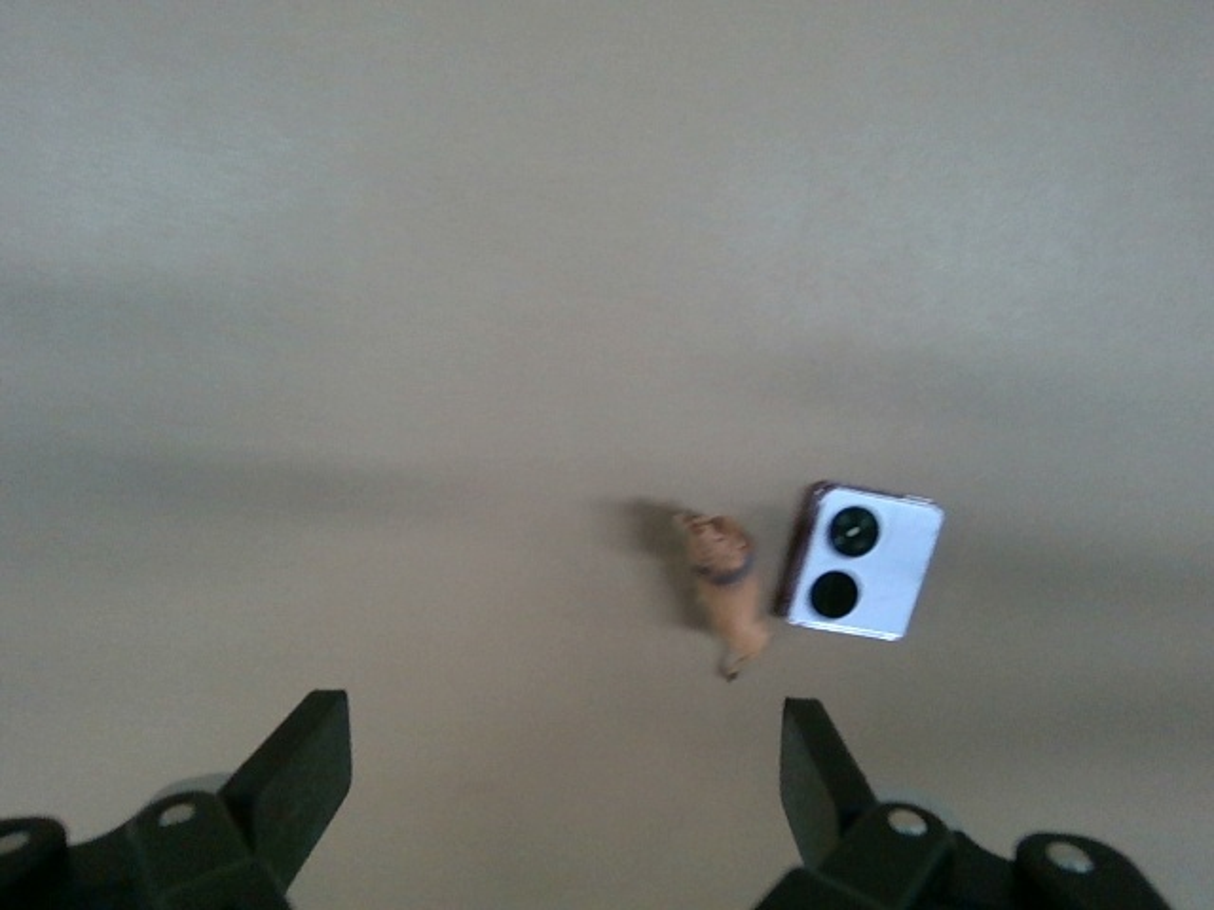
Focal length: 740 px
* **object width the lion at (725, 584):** 1.4 inches.
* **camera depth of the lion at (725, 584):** 14.5 inches.
